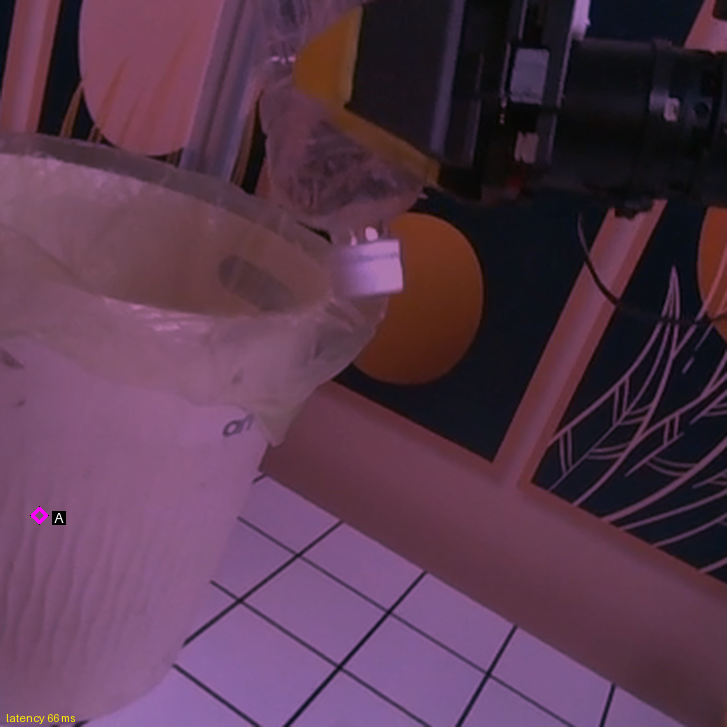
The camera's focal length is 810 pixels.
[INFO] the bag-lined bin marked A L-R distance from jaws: 15.2 cm to the left
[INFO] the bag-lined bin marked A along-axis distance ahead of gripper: 28.5 cm
